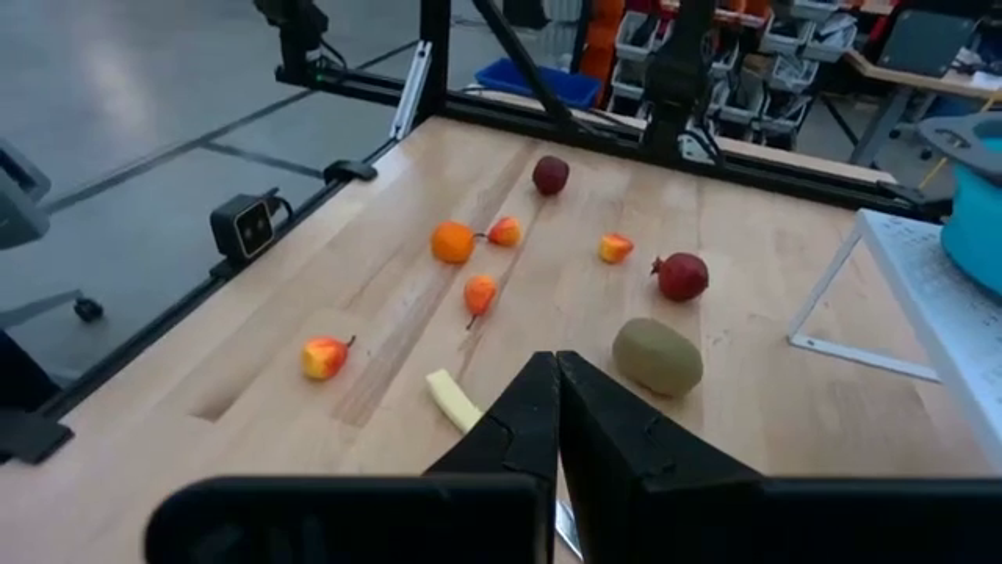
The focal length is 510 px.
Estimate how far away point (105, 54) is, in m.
3.172
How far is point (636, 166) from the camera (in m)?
0.746
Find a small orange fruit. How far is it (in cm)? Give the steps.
Pixel: (454, 245)
Edge pixels: (431, 242), (473, 242)
Apparent size = 473 - 431 = 42 px
Actual size ~ 4.2 cm
Distance = focal length * actual size / apparent size = 510 * 4.2 / 42 = 51.0 cm
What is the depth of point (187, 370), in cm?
37.2
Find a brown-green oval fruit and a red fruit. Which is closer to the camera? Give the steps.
Brown-green oval fruit: pixel (659, 361), depth ~ 38.5 cm
Red fruit: pixel (683, 274), depth ~ 48.5 cm
Comparison: 38.5 < 48.5
Answer: brown-green oval fruit
